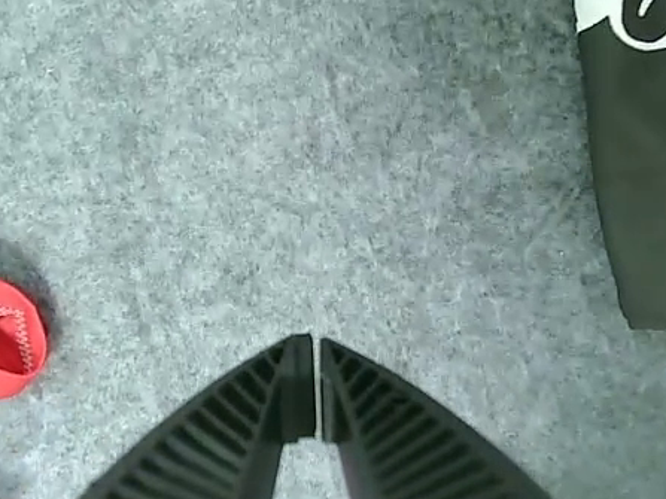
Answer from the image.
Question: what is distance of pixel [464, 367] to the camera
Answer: 23.8 cm

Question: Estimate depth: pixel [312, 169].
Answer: 23.3 cm

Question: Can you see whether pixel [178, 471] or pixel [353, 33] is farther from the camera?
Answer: pixel [353, 33]

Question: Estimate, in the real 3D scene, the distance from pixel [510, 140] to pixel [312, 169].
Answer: 6.8 cm

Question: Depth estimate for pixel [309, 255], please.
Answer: 23.8 cm

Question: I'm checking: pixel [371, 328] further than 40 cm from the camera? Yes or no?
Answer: no

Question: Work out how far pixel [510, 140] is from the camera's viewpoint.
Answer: 22.4 cm

